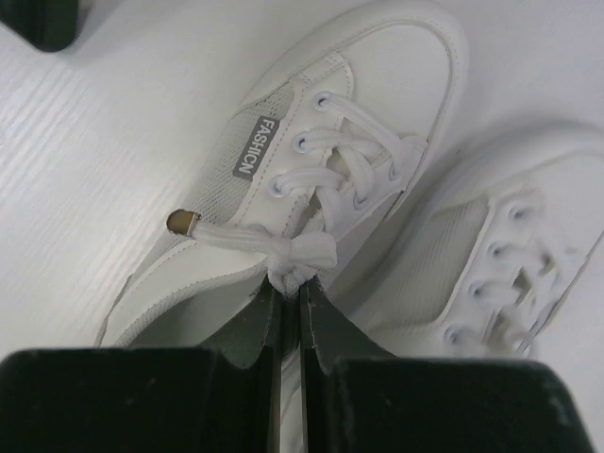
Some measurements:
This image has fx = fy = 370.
Query: How far would I have to move to get from the spot at pixel <513, 26> to the small white sneakers at <377, 85> in a straight line (inches)? Roughly is fine. Write numbers in words.
Result: Four inches.
Query: What's the as-the-crow-flies distance from the spot at pixel <435, 91> to the spot at pixel <457, 343> (inches)? Roughly is fine. Write numbers in words.
Result: Four inches.
Query: What distance separates the spot at pixel <513, 26> from the camera (inches)? Roughly is fine. Write numbers in words.
Result: Eight inches.
Query: How far off is the spot at pixel <433, 41> from whoever took this picture (inches)? Roughly is fine. Write numbers in words.
Result: Six inches.
Query: In terms of distance to the camera, which is greater: the spot at pixel <465, 72> or the spot at pixel <230, 93>?
Result: The spot at pixel <230, 93>.
Query: Checking: how far is the small white sneakers at <377, 85> from my camera right now (inches)? Roughly is fine. Write numbers in words.
Result: Six inches.
Query: Where along the depth axis is the spot at pixel <435, 91>, counting from the camera (inches)? Roughly is fine. Write numbers in words.
Result: Six inches.
Query: Can you estimate how far the spot at pixel <201, 213> is from the spot at pixel <465, 72> (inches)? Roughly is fine. Write numbers in words.
Result: Five inches.
